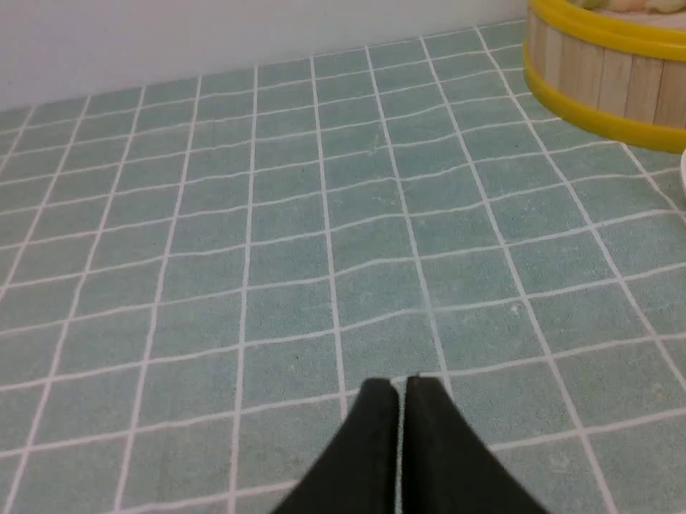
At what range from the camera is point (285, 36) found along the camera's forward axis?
555 mm

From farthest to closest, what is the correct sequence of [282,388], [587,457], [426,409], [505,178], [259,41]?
[259,41] > [505,178] > [282,388] > [587,457] > [426,409]

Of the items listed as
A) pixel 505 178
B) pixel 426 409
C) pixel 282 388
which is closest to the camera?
pixel 426 409

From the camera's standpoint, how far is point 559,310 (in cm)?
30.5

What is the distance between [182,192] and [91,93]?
201 mm

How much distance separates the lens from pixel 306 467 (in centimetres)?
26.7

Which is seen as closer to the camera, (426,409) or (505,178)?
(426,409)

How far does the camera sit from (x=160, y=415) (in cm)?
30.0

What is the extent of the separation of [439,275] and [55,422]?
0.646ft

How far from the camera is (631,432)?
0.828ft

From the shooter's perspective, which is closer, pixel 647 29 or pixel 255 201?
pixel 647 29

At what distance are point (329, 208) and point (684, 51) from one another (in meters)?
0.217

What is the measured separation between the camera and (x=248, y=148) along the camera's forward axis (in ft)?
1.532

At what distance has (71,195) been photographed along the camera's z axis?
455 mm

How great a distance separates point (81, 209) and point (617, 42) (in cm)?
34.9

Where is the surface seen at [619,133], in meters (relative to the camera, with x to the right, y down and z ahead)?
(0.173, -0.078, 0.397)

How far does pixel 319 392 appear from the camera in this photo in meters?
0.294

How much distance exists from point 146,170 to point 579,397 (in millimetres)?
331

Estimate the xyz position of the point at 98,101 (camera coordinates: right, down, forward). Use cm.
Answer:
(-20.3, -13.0, 56.0)

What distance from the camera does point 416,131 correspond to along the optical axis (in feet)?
1.469

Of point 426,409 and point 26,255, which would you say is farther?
point 26,255

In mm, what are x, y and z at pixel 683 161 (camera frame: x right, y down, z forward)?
(178, -50, 328)

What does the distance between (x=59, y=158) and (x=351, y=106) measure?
22.0 centimetres
